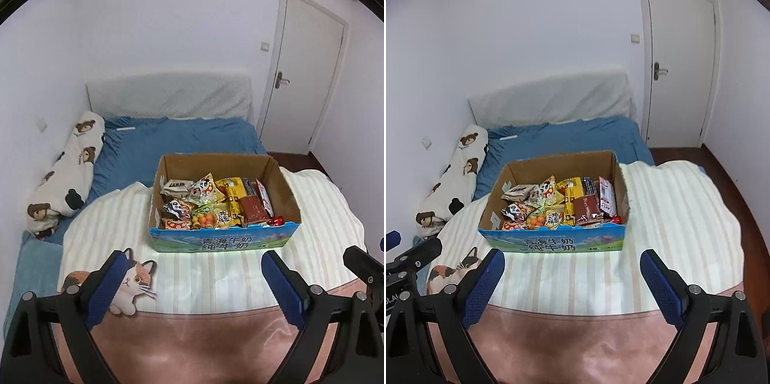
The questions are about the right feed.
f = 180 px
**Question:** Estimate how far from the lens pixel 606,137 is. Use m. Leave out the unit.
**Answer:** 1.04

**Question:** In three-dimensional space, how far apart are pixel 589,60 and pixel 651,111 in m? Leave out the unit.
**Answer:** 0.66

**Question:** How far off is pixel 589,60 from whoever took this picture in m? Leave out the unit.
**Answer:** 1.05

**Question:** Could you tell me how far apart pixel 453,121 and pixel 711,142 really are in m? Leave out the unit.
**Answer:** 2.41

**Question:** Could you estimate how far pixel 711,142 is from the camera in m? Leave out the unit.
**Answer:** 1.46

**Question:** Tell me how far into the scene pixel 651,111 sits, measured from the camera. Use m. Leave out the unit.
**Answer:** 1.32

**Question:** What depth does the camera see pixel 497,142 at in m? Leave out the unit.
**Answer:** 1.33

